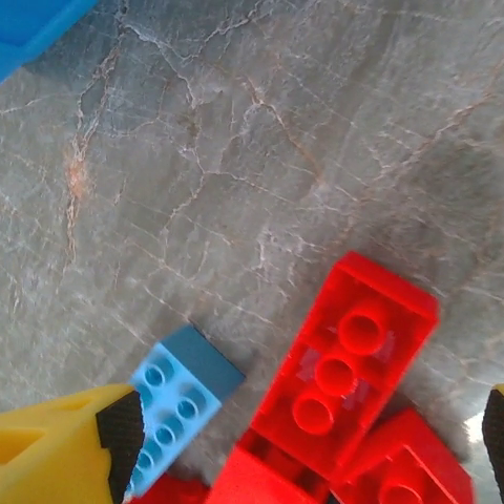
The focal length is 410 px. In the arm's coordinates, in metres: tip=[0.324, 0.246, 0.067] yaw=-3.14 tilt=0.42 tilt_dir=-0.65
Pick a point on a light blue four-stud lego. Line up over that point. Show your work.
Light blue four-stud lego: pixel (184, 380)
Where the gripper would land: (344, 351)
Error right in the image ≈ -0.058 m
Error up in the image ≈ -0.021 m
Image right, in the arm's axes = (cos(yaw), sin(yaw)) = (cos(-3.14), sin(-3.14)) = (-1.000, -0.002)
Image up, in the arm's axes = (-sin(yaw), cos(yaw)) = (0.002, -1.000)
Move = error right × image right + error up × image up = -0.058 × (-1.000, -0.002) + (-0.021) × (0.002, -1.000) = (0.058, 0.021) m
Goal = tip + move = (0.324, 0.246) + (0.058, 0.021) = (0.382, 0.267) m
Distance to move = √(0.058² + 0.021²) = 0.062 m
Already lined up (within 0.02 m)? 0.062 ≥ 0.02, so no
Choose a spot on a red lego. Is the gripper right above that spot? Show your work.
Red lego: pixel (371, 320)
Where the gripper would land: (344, 351)
Error right in the image ≈ 0.007 m
Error up in the image ≈ 0.008 m
Image right, in the arm's axes = (cos(yaw), sin(yaw)) = (cos(-3.14), sin(-3.14)) = (-1.000, -0.002)
Image up, in the arm's axes = (-sin(yaw), cos(yaw)) = (0.002, -1.000)
Move = error right × image right + error up × image up = 0.007 × (-1.000, -0.002) + 0.008 × (0.002, -1.000) = (-0.007, -0.008) m
Goal = tip + move = (0.324, 0.246) + (-0.007, -0.008) = (0.317, 0.238) m
Distance to move = √((-0.007)² + (-0.008)²) = 0.011 m
Lined up (within 0.02 m)? 0.011 < 0.02, so yes
